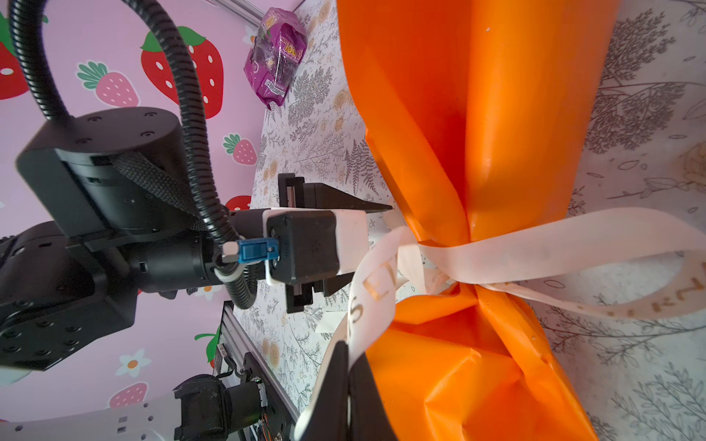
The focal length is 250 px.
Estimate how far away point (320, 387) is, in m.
0.072
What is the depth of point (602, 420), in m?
0.148
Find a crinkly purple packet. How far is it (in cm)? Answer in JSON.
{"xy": [278, 49], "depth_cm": 49.4}
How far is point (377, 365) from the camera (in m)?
0.155
